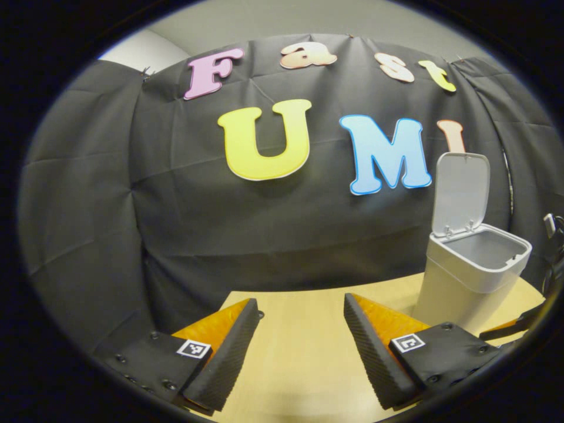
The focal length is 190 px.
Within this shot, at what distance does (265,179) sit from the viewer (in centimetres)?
79.8

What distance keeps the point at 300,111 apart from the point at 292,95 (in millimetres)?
118

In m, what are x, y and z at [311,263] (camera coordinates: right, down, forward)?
(0.136, 0.275, 0.837)

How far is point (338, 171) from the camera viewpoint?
75.2 centimetres

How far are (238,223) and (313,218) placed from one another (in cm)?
34.3

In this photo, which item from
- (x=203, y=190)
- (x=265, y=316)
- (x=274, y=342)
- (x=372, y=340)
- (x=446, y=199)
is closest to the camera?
(x=372, y=340)

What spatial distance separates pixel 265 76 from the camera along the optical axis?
2.351 ft

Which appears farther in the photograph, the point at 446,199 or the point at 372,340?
the point at 446,199

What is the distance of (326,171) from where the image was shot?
0.760m

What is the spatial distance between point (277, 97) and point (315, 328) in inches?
43.20

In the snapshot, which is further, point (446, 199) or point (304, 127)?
point (304, 127)

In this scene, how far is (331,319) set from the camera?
0.562 metres

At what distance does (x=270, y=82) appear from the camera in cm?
72.2

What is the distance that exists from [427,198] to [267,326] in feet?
3.107

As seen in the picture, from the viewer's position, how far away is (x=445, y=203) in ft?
1.060

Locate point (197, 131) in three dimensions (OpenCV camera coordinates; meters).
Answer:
(-0.433, -0.461, 0.810)

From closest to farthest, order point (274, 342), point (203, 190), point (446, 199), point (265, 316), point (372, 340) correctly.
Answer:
1. point (372, 340)
2. point (446, 199)
3. point (274, 342)
4. point (265, 316)
5. point (203, 190)

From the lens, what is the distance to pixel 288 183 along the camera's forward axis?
79.1 centimetres

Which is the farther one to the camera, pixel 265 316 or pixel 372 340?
pixel 265 316

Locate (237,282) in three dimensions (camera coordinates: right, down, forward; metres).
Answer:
(-0.243, 0.428, 0.917)

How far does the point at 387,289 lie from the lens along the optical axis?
64.0 cm

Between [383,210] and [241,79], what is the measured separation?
3.363 feet

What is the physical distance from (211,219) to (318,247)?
525 millimetres
